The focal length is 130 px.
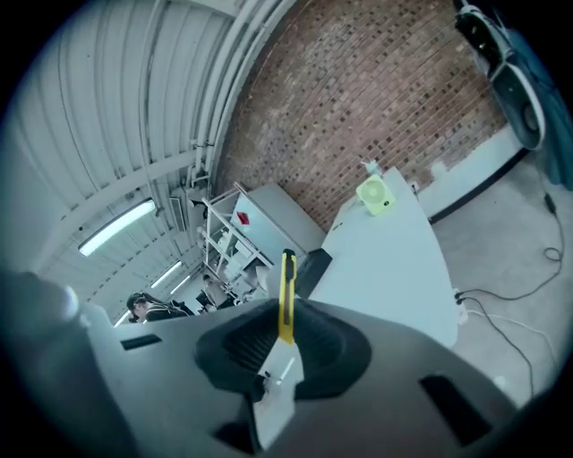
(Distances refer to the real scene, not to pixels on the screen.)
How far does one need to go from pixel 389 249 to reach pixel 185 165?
2488 millimetres

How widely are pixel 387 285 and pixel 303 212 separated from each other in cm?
138.5

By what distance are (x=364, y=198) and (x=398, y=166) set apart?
0.823 metres

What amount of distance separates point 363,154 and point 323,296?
49.55 inches

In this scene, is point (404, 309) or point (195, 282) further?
point (195, 282)

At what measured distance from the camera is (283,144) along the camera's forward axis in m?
1.368

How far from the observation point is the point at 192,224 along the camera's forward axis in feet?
9.156

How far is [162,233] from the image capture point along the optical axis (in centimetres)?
249.2

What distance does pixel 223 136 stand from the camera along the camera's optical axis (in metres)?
1.637

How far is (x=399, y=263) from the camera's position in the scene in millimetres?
305

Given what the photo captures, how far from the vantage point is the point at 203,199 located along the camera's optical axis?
157.4cm

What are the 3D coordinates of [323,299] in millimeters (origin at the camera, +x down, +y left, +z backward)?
(248, -133, -454)

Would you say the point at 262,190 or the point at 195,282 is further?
the point at 195,282

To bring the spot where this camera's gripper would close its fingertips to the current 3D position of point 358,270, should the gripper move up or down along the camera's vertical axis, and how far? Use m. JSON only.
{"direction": "down", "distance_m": 0.084}

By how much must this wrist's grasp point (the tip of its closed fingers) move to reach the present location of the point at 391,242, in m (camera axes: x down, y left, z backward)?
(-0.014, -0.356, -0.280)

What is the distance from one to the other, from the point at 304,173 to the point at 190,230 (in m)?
3.569

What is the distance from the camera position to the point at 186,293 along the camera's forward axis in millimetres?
4257

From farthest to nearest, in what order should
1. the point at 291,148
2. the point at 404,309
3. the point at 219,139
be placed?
the point at 219,139
the point at 291,148
the point at 404,309

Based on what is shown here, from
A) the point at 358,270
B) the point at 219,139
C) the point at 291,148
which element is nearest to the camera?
the point at 358,270

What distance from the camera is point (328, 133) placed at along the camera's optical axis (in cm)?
110.2

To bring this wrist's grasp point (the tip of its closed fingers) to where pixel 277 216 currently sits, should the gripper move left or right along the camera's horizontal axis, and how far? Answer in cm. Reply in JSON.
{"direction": "left", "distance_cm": 9.2}

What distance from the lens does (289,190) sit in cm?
168.5

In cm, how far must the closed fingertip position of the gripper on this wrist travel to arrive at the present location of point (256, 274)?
230.5

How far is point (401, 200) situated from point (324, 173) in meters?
0.992

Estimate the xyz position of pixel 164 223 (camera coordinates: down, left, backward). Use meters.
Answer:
(-0.170, 2.625, -2.318)

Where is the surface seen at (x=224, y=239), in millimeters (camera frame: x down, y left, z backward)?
(130, 992, -2032)

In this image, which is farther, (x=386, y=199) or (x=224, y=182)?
(x=224, y=182)
